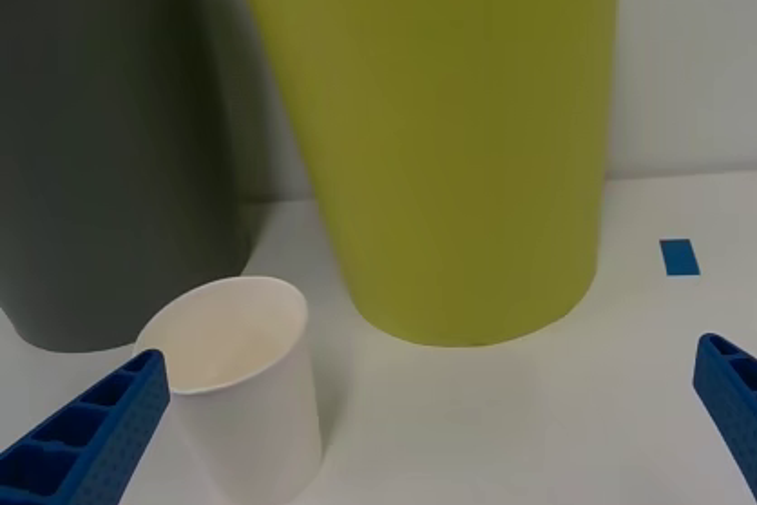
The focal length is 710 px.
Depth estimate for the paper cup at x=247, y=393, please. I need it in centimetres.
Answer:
Its depth is about 26.8 centimetres.
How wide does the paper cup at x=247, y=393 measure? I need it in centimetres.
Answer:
I'd put it at 5.7 centimetres.
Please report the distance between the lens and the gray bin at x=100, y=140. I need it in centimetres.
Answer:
Approximately 36.9 centimetres.
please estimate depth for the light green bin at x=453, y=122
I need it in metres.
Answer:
It's 0.318 metres away.
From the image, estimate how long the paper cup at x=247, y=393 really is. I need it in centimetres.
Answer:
Somewhere around 10.0 centimetres.
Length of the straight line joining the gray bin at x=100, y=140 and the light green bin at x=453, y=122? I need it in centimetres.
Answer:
It's about 19.0 centimetres.
